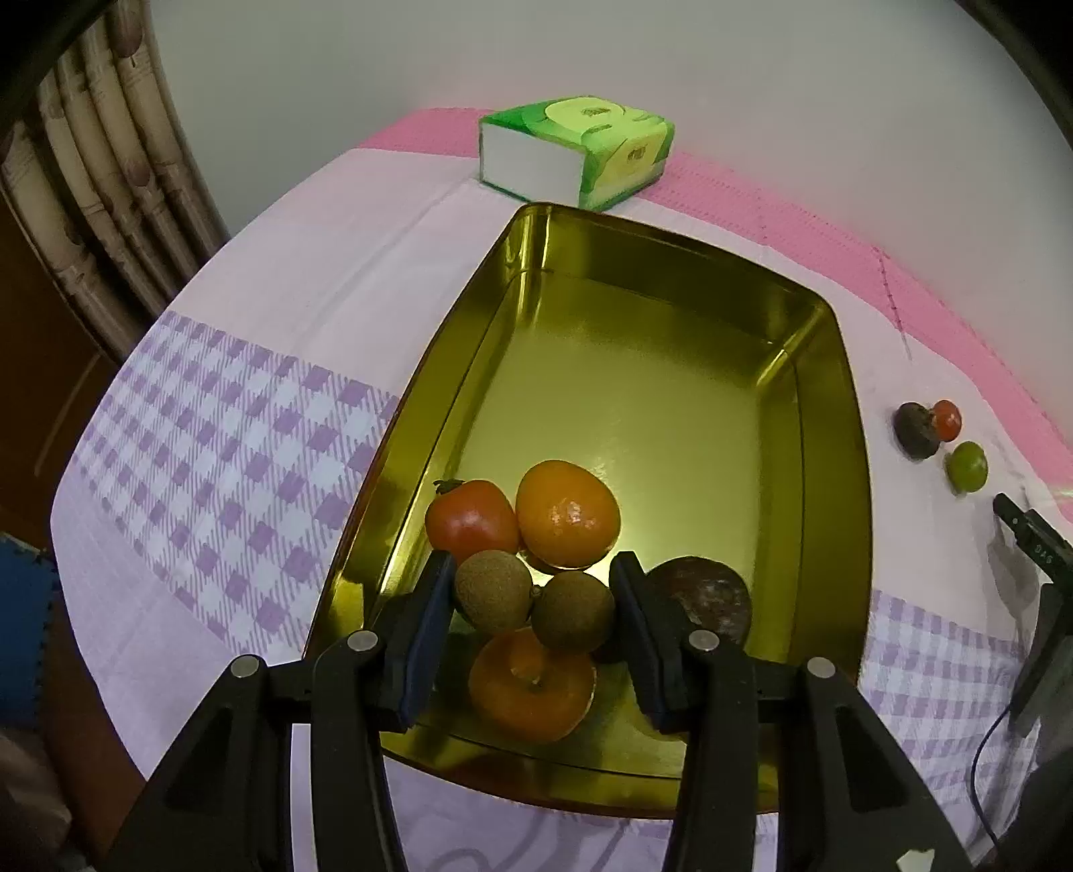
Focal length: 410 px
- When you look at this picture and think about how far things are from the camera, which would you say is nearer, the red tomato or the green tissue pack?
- the red tomato
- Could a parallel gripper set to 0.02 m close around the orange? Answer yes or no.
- no
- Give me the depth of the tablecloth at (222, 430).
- about 0.174 m
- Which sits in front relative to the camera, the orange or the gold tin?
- the orange
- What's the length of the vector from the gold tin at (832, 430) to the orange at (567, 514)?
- about 0.137 m
